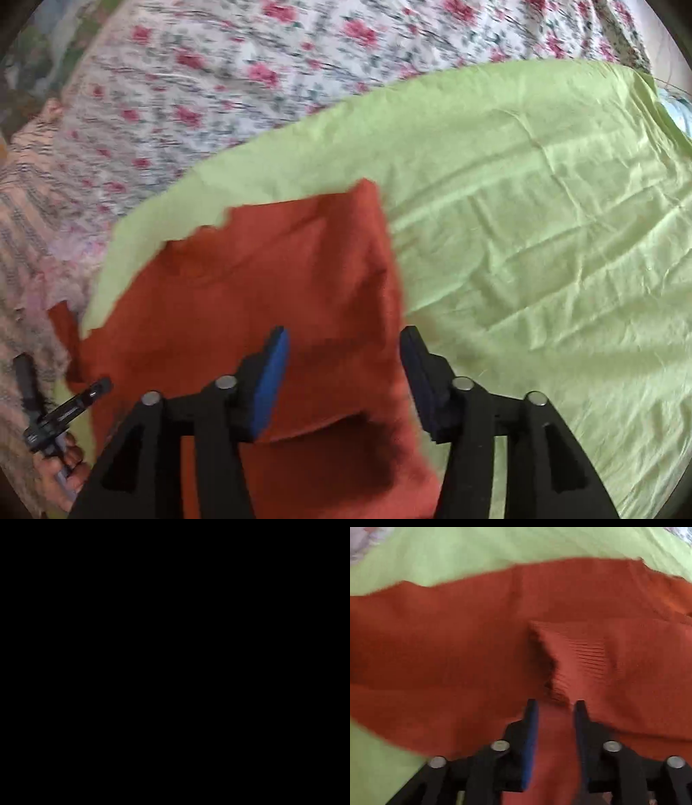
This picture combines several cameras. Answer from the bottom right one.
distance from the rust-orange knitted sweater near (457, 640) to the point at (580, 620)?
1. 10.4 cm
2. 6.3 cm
1
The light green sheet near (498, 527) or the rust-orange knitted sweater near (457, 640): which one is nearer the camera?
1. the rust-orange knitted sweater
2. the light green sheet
1
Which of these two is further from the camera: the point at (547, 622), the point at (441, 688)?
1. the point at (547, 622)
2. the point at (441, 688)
1
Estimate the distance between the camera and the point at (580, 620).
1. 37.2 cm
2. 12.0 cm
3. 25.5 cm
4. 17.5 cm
4
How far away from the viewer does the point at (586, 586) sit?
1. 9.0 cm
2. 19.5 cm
2
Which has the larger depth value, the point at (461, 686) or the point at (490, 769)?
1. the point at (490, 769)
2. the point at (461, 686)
2
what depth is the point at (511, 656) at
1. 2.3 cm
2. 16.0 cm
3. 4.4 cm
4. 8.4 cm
2
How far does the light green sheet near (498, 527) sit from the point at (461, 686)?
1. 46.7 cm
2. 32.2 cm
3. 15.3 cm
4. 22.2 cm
4
